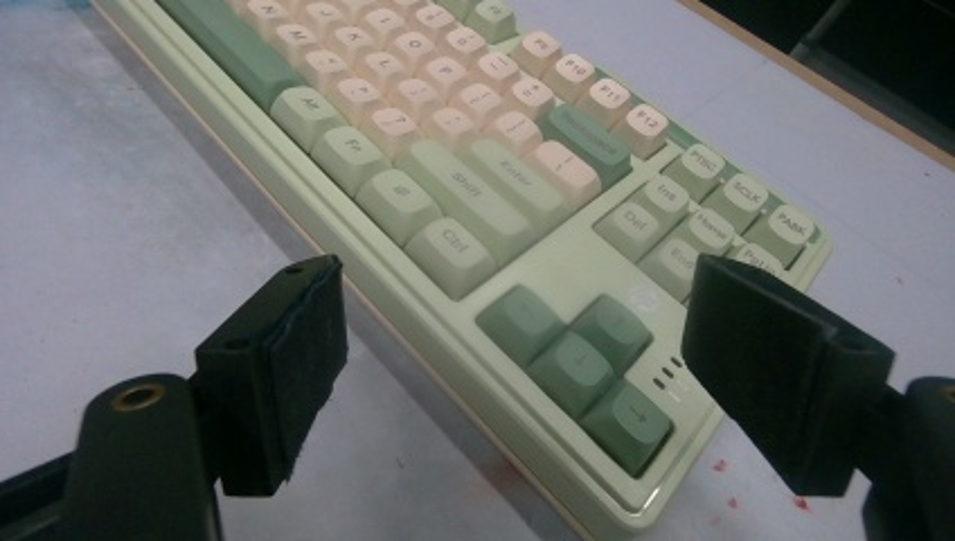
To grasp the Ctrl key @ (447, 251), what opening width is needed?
about 22 mm
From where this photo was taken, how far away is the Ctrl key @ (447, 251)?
about 139 mm
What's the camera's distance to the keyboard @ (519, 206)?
about 158 mm
